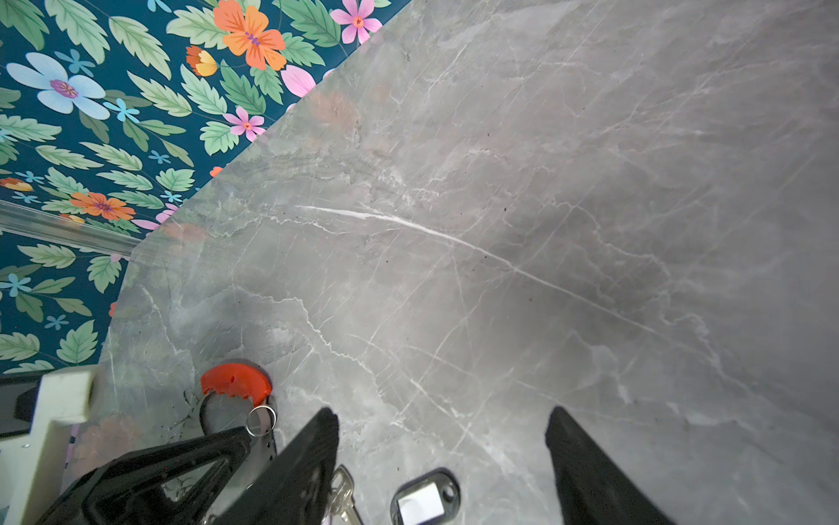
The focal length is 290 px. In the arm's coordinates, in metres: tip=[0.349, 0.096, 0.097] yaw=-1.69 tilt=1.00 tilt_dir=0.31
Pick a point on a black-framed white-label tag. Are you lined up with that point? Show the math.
Black-framed white-label tag: pixel (424, 498)
Going straight down, the gripper lands at: (520, 407)
Offset right in the picture ≈ -0.061 m
Offset up in the picture ≈ -0.046 m
Picture right, in the arm's axes = (cos(yaw), sin(yaw)) = (cos(-1.69), sin(-1.69)) = (-0.119, -0.993)
Picture up, in the arm's axes = (-sin(yaw), cos(yaw)) = (0.993, -0.119)
Move = offset right * picture right + offset up * picture up = -0.061 * (-0.119, -0.993) + (-0.046) * (0.993, -0.119) = (-0.038, 0.066) m
Goal = tip + move = (0.349, 0.096) + (-0.038, 0.066) = (0.311, 0.162) m
Distance to move = sqrt((-0.038)^2 + 0.066^2) = 0.076 m
Lined up (within 0.02 m)? 0.076 >= 0.02, so no
